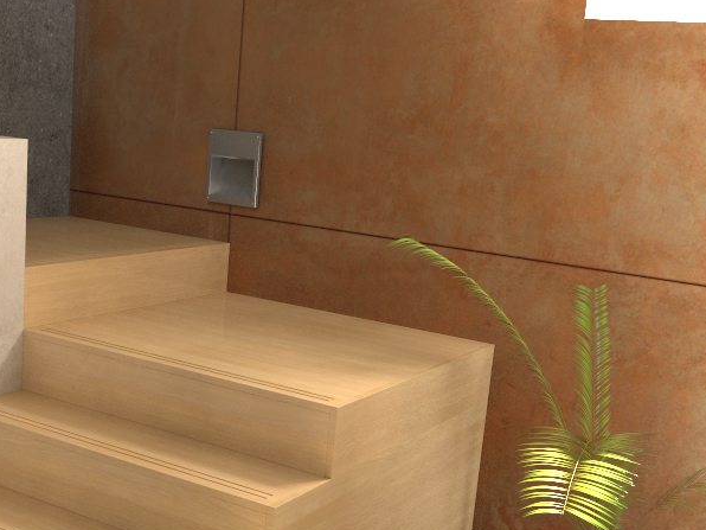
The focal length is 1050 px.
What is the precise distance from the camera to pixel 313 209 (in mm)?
3637

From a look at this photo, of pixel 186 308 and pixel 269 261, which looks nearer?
pixel 186 308

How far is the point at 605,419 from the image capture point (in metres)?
2.98

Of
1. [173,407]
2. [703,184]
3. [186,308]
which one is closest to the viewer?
[173,407]

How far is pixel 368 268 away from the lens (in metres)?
3.55

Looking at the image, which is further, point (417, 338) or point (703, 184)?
point (417, 338)

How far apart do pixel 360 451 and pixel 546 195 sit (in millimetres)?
1071

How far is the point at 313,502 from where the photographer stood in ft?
8.03

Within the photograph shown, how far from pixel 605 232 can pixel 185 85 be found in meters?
1.63

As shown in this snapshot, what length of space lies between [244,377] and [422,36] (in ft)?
4.36

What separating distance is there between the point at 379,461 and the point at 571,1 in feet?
4.78

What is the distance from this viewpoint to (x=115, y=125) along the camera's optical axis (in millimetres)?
4035

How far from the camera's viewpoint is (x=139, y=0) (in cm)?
392

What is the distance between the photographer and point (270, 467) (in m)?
2.55

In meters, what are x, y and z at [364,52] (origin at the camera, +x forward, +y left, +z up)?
(3.49, -0.03, 0.69)

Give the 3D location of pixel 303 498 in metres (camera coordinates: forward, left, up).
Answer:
(2.40, 0.11, -0.54)

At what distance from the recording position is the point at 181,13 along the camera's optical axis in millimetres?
3836

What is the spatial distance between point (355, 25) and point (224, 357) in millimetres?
1264

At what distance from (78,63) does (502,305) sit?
1.94 m

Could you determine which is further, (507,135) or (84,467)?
(507,135)

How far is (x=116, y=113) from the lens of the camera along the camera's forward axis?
4.03 metres

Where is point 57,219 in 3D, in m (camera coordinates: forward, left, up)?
(4.04, 1.15, 0.18)

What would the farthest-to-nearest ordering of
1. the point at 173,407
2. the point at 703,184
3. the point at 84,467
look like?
the point at 703,184
the point at 173,407
the point at 84,467
